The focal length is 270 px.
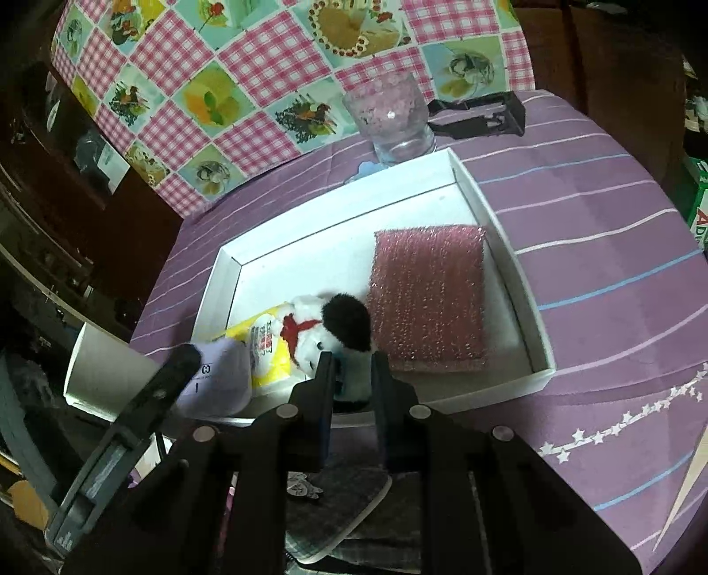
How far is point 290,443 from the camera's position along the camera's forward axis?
6.8 cm

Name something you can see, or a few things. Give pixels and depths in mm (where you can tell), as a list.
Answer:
- glossy yellow packet (269, 354): 186 mm
- clear drinking glass (394, 119)
- fluffy white plush toy (309, 335): 148 mm
- shallow white cardboard tray (499, 235): 135 mm
- striped purple tablecloth (598, 221)

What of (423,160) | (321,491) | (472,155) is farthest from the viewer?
(472,155)

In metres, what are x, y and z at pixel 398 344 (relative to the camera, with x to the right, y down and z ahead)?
(0.027, 0.030, 0.151)

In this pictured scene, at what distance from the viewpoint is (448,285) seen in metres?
0.154

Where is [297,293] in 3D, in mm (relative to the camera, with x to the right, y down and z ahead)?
(-48, 2, 243)

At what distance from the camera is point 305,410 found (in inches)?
3.22

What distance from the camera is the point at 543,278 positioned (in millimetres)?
144

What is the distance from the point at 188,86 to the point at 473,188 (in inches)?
16.99

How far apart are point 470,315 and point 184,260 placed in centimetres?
51.2

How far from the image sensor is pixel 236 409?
0.565 feet

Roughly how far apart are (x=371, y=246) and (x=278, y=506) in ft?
0.683

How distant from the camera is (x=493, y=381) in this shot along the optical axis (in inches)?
5.13

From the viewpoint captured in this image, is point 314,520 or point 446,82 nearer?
point 314,520

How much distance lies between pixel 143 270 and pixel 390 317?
1.022 metres

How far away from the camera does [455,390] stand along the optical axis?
0.139 meters

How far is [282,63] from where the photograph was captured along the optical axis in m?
0.265

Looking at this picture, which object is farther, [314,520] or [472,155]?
[472,155]
